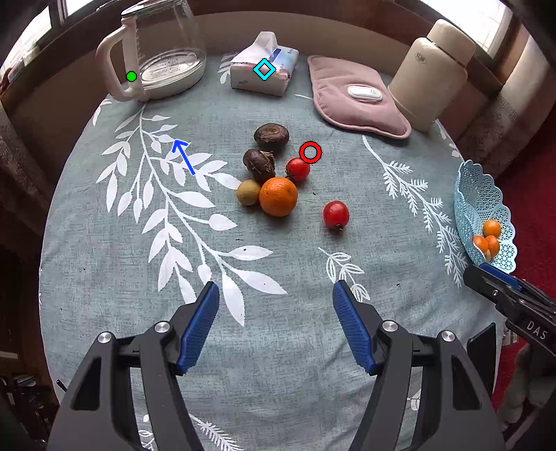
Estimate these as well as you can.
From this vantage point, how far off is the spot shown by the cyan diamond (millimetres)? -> 261 mm
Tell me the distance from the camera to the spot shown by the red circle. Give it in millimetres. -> 262 mm
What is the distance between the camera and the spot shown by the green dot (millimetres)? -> 217 mm
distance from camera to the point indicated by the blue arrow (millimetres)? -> 244 mm
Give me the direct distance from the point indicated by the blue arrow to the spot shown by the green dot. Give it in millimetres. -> 166 mm
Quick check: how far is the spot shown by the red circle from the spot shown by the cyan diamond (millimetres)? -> 156 mm
